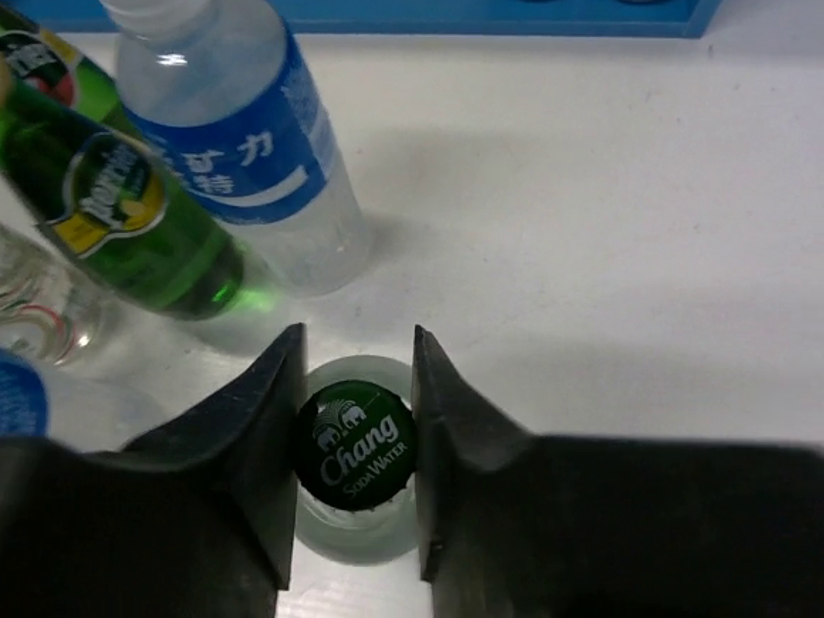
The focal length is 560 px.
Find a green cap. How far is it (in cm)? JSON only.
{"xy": [355, 432], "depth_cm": 10.8}
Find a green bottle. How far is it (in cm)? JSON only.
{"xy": [39, 56], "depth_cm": 24.7}
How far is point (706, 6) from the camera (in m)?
0.32
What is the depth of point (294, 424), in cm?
11.4
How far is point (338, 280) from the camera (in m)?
0.30
